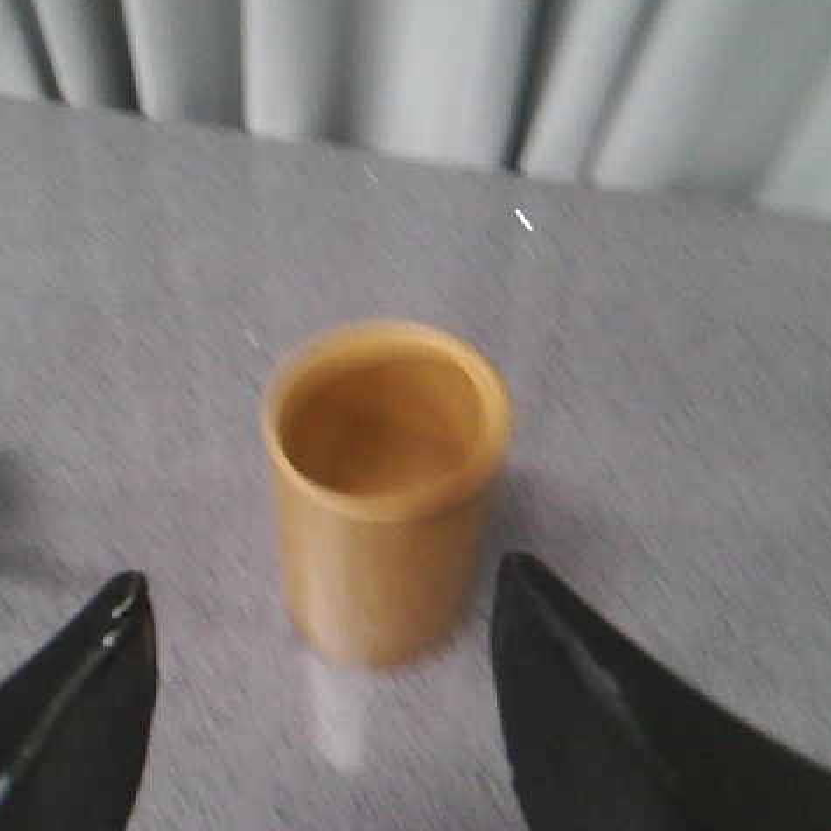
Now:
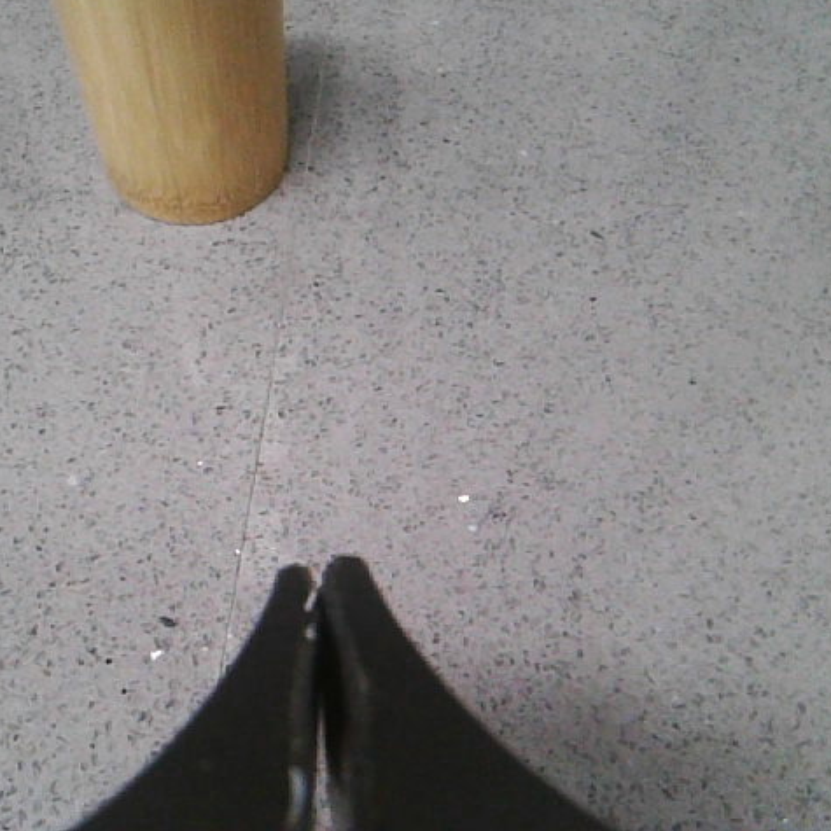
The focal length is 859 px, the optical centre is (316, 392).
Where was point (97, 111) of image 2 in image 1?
[292, 587]
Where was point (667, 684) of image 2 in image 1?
out of view
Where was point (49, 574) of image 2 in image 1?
out of view
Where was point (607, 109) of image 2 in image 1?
[802, 588]
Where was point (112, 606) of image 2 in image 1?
out of view
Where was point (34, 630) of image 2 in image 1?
out of view
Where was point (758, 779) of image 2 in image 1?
out of view
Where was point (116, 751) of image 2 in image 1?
out of view
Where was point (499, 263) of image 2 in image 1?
hidden
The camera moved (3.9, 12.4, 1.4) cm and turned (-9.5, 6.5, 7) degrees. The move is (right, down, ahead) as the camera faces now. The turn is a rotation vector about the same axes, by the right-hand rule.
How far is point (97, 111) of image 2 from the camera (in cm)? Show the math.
Match in image 1: (292, 587)
Lens distortion: small
Corrected for the turn = (292, 587) rotated by (9.5, -6.5, -7) degrees = (211, 450)
Shift in y = 450 - 111 = 339 px
Pixels from centre = 450 - 392 = 58 px
Depth = (focal length * move down - pixels from centre * move ahead) / shift = (859 * 12.4 - 58 * 1.4) / 339 = (10651.6 - 81.2) / 339 = 10570.4 / 339 = 31.2 cm
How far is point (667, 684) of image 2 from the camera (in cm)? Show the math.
Match in image 1: out of view, so can't triangulate
Depth: about 26.1 cm
